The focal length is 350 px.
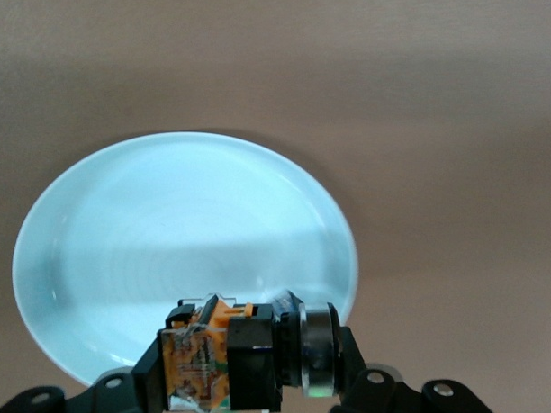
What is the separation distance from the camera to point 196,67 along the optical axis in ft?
0.56

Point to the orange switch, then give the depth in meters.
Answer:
(250,349), 0.120 meters

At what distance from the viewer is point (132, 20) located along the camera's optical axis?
0.523ft

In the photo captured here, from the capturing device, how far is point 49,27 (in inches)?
6.16

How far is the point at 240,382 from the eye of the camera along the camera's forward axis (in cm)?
12.2

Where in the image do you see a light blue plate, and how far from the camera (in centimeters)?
[168,223], 19.9 centimeters

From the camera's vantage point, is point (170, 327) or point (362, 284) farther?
point (362, 284)

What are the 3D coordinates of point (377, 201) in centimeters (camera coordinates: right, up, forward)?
(6.3, 0.3, 21.5)

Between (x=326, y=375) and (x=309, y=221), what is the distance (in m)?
0.10

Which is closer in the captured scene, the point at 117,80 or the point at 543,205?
the point at 117,80

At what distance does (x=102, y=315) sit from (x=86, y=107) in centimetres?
12.5

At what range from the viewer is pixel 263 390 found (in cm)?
12.2

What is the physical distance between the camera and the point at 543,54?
7.55 inches

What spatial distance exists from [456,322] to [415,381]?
0.07 metres

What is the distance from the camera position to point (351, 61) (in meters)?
0.18

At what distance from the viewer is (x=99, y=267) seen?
0.20 meters

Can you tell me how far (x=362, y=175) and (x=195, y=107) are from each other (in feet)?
0.33

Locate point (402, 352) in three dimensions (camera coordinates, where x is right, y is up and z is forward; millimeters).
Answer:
(100, -115, 272)

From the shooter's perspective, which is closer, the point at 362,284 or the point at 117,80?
the point at 117,80
